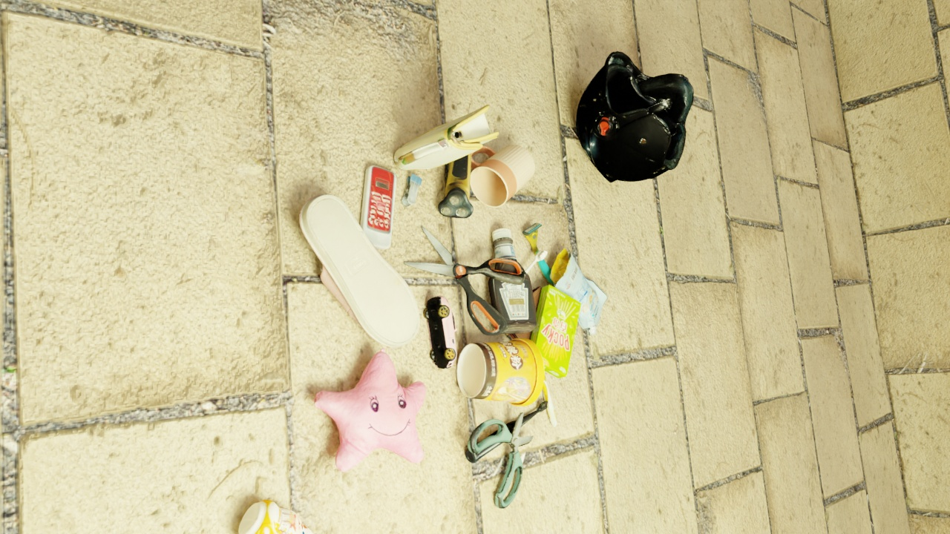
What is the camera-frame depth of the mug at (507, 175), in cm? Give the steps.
Opposite edges: (475, 196), (531, 154)
True span across the view: about 13.2 cm
Apparent span = sqrt((531 - 475)^2 + (196 - 154)^2) = 70 px
Focal length: about 680 px
Depth = focal length * true span / apparent span = 680 * 13.2 / 70 = 128.2 cm
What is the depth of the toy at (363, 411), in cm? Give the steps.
Opposite edges: (383, 351), (339, 470)
True span across the view: about 18.9 cm
Apparent span = sqrt((383 - 339)^2 + (470 - 351)^2) = 127 px
Depth = focal length * true span / apparent span = 680 * 18.9 / 127 = 101.2 cm
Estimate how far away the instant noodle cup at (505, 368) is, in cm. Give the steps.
Opposite edges: (456, 374), (544, 374)
True span across the view: about 15.2 cm
Apparent span = 544 - 456 = 88 px
Depth = focal length * true span / apparent span = 680 * 15.2 / 88 = 117.5 cm
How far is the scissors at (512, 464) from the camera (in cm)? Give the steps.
Opposite edges: (522, 413), (498, 507)
True span across the view: about 16.8 cm
Apparent span = sqrt((522 - 498)^2 + (507 - 413)^2) = 97 px
Depth = focal length * true span / apparent span = 680 * 16.8 / 97 = 117.8 cm
